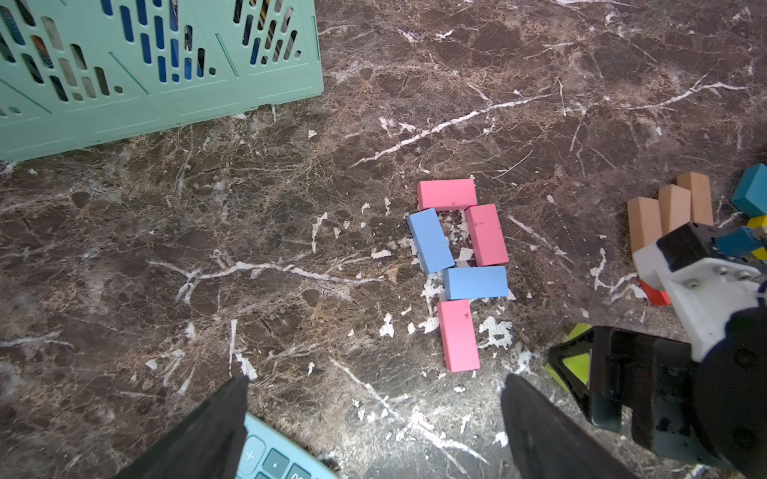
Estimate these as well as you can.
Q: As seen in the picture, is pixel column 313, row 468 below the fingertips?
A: Yes.
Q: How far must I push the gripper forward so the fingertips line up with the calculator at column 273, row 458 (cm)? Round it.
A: About 6 cm, forward only.
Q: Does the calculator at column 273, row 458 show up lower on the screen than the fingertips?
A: Yes.
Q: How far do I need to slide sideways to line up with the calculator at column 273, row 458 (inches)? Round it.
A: Should be 3 in left.
